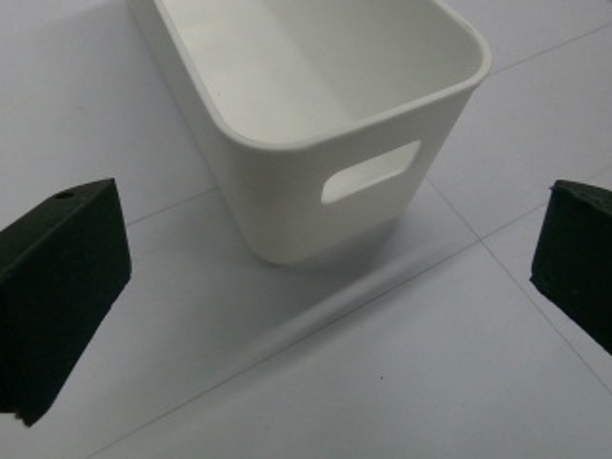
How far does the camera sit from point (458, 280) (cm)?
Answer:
About 19.9 cm
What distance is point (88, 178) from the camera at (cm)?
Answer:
About 22.2 cm
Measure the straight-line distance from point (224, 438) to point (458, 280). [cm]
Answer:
About 12.5 cm
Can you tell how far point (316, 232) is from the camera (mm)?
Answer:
About 174 mm
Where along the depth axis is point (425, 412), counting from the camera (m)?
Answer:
About 0.168 m
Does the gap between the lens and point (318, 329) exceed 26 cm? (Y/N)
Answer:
N
